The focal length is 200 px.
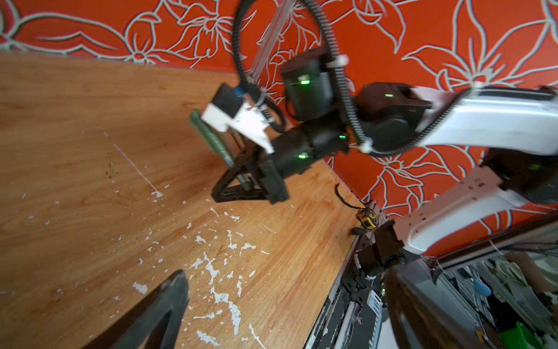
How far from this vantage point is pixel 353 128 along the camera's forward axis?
0.236 m

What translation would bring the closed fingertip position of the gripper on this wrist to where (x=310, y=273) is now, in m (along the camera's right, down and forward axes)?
(0.061, 0.160, 0.324)

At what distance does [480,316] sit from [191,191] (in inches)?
40.57

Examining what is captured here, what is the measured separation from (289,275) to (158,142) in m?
0.373

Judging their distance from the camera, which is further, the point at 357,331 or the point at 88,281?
the point at 357,331

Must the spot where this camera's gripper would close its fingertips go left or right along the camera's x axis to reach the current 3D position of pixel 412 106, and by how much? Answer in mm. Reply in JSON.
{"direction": "right", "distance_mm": 147}

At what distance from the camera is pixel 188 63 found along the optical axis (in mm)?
642

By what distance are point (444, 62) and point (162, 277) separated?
0.803 m

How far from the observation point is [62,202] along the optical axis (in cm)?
27.0

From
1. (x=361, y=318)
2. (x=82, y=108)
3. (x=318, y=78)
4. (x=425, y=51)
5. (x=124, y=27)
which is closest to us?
(x=318, y=78)

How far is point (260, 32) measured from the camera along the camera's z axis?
0.765 m

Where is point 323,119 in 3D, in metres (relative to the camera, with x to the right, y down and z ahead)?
(0.054, -0.060, 0.255)

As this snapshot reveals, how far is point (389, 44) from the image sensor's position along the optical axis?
606 mm

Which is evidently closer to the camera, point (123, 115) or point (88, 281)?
point (88, 281)

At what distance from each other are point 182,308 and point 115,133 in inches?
15.93

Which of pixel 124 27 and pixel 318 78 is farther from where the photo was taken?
pixel 124 27

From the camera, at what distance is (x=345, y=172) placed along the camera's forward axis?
0.808 m

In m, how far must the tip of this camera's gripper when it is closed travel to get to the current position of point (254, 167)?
0.182

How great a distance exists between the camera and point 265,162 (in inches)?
9.94

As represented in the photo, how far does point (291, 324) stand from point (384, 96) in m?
0.362

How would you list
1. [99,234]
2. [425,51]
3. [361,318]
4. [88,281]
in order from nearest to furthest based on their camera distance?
[88,281] < [99,234] < [361,318] < [425,51]

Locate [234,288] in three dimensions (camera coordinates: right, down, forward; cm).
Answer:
(-7.8, 18.6, 32.3)

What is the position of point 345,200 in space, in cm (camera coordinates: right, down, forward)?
(21.3, 10.2, 66.3)

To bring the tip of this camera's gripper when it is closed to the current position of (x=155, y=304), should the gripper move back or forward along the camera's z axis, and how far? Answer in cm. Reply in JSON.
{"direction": "back", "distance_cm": 2.0}

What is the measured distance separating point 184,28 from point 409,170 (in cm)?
82.3

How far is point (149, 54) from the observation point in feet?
1.776

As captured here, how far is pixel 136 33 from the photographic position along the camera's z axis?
0.491 metres
